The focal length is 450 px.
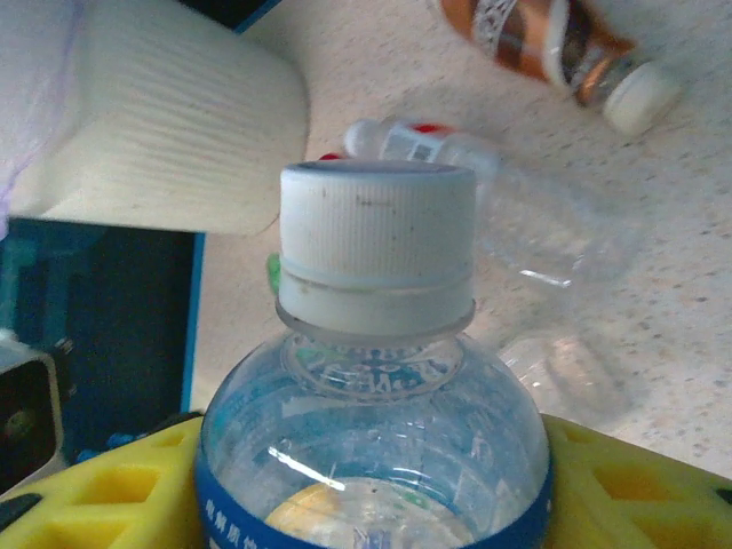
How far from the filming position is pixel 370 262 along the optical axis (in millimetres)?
64

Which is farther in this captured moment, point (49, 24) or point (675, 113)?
point (49, 24)

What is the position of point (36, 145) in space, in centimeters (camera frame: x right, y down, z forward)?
(-24.2, -9.7, 32.3)

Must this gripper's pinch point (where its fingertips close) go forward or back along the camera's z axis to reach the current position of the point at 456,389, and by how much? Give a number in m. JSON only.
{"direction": "back", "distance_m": 0.022}

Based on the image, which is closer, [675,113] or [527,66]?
[675,113]

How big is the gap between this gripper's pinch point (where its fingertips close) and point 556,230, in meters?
0.162

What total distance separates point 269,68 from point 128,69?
156 millimetres

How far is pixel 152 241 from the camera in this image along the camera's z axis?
70.6 centimetres

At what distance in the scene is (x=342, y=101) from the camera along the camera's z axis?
44.5 centimetres

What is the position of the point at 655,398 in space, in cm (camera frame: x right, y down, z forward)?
(14.5, 6.0, 22.2)

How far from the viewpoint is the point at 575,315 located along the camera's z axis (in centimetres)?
25.6

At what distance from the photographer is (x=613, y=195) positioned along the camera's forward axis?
0.804 ft

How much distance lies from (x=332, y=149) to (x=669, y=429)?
360 mm

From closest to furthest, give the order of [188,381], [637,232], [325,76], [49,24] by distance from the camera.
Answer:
[637,232]
[49,24]
[325,76]
[188,381]

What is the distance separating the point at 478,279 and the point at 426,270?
0.251 m

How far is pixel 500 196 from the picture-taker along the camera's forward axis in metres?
0.237

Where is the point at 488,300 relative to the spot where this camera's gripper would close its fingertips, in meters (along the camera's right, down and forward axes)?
(0.080, -0.020, 0.207)

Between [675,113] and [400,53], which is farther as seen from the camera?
[400,53]

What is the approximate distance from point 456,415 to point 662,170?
0.225 m

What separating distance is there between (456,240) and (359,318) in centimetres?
1.9

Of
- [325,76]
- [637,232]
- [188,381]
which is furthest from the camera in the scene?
[188,381]

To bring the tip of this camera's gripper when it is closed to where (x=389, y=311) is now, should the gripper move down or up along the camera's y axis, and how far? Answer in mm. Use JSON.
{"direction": "up", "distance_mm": 30}

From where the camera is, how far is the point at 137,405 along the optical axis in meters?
0.700

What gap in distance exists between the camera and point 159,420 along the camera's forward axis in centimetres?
72.2

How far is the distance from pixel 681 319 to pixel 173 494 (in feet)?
0.779

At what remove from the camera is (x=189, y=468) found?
0.234ft

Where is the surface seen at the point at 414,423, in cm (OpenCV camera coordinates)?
(0.7, 2.1, 6.5)
